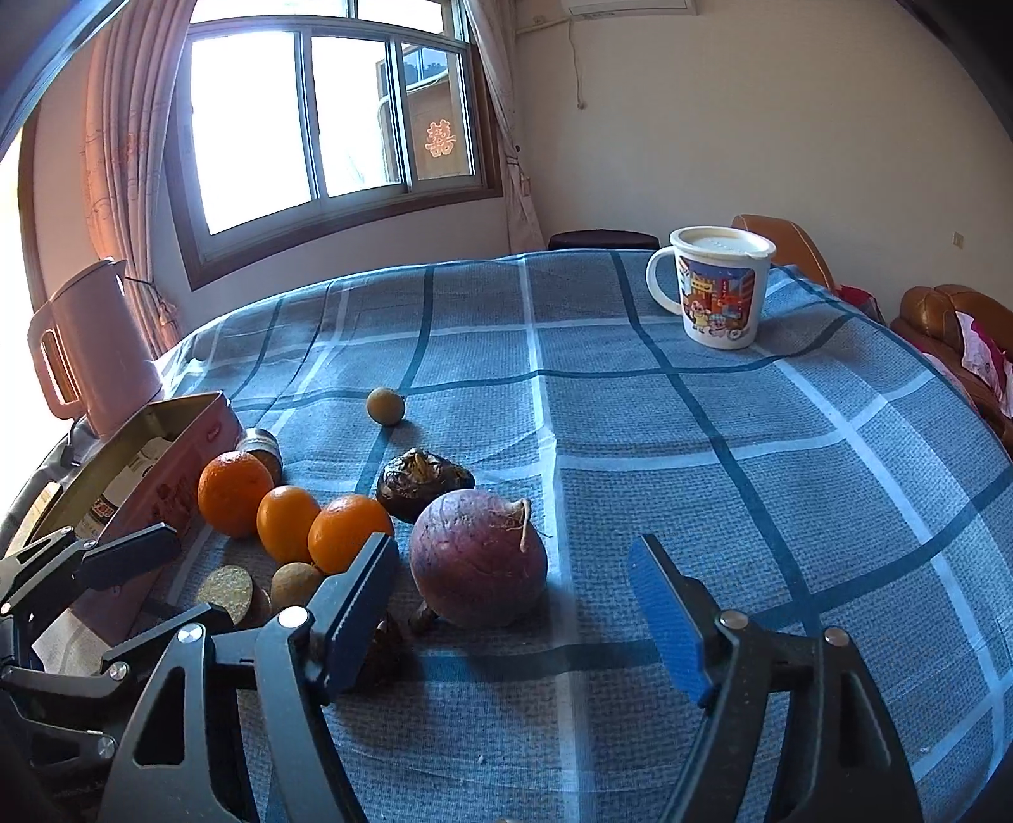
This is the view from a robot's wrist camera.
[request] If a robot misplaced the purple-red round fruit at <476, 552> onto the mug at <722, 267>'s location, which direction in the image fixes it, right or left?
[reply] left
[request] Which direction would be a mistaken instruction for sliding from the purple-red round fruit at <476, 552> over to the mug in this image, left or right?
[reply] left
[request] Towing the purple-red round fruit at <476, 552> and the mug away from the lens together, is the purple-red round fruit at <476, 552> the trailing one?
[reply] yes
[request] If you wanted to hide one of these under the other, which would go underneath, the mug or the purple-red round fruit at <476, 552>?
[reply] the purple-red round fruit
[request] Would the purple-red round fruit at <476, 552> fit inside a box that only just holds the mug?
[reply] yes
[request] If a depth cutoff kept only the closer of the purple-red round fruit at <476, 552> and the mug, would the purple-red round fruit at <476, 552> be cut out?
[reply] no
